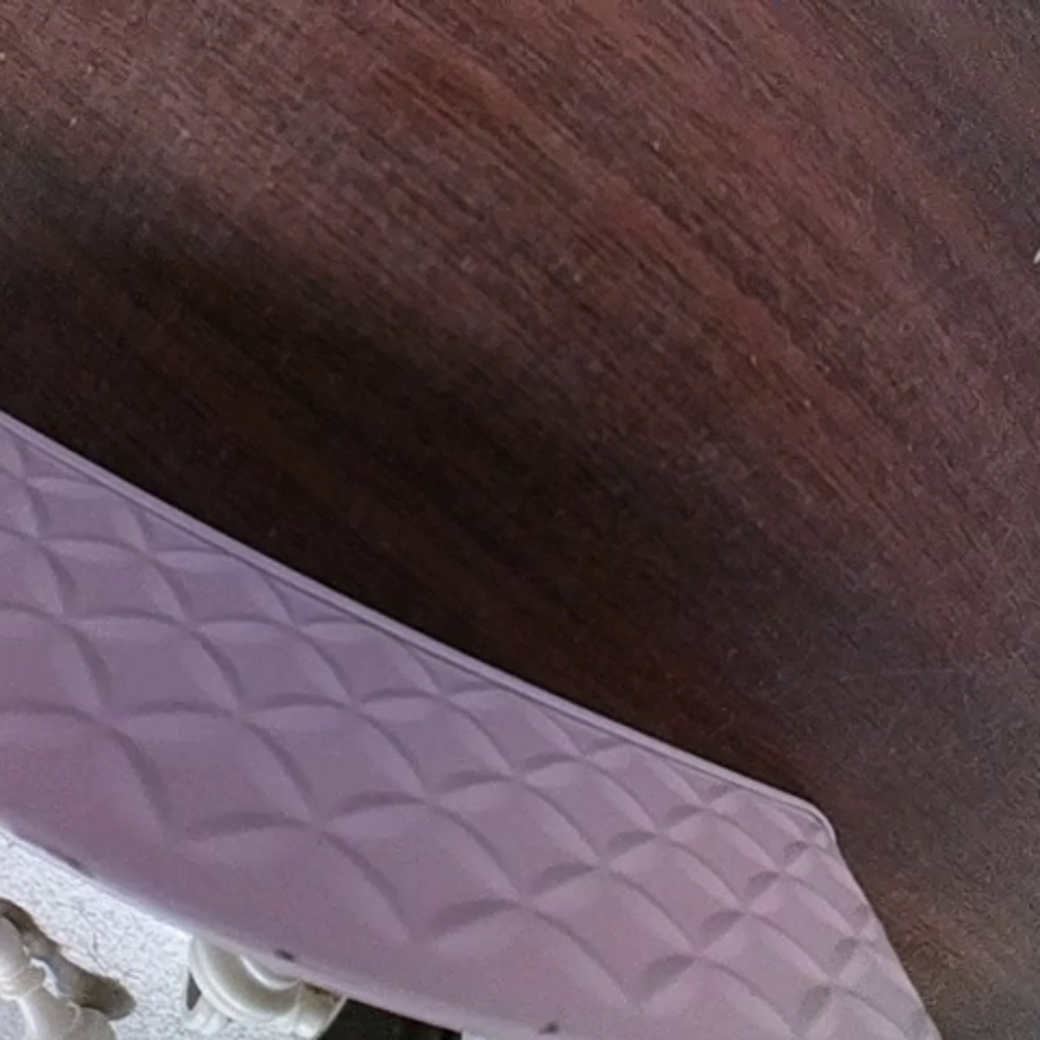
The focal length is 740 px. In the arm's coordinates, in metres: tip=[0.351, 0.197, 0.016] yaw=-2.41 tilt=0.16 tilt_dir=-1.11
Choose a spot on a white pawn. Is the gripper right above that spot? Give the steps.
White pawn: at (24, 986)
Where the gripper would land: (535, 883)
Error right in the image ≈ -0.091 m
Error up in the image ≈ -0.027 m
Image right, in the arm's axes = (cos(yaw), sin(yaw)) = (cos(-2.41), sin(-2.41)) = (-0.744, -0.668)
Image up, in the arm's axes = (-sin(yaw), cos(yaw)) = (0.668, -0.744)
Move = error right × image right + error up × image up = -0.091 × (-0.744, -0.668) + (-0.027) × (0.668, -0.744) = (0.050, 0.081) m
New position = tip + move = (0.351, 0.197) + (0.050, 0.081) = (0.401, 0.278) m
Distance to move = √(0.050² + 0.081²) = 0.095 m
Lined up (within 0.02 m)? 0.095 ≥ 0.02, so no
